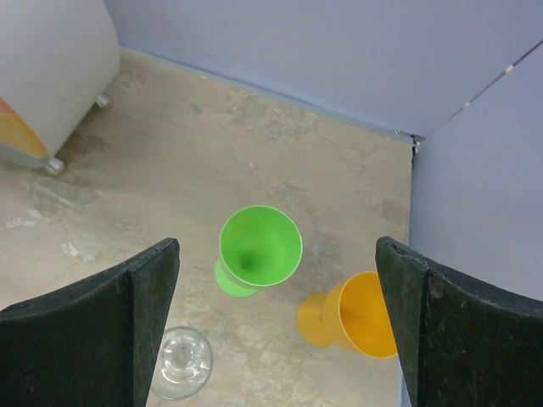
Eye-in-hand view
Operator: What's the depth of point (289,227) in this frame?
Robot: 35.4 cm
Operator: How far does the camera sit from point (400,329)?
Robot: 12.1 cm
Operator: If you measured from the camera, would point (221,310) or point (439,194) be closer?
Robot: point (221,310)
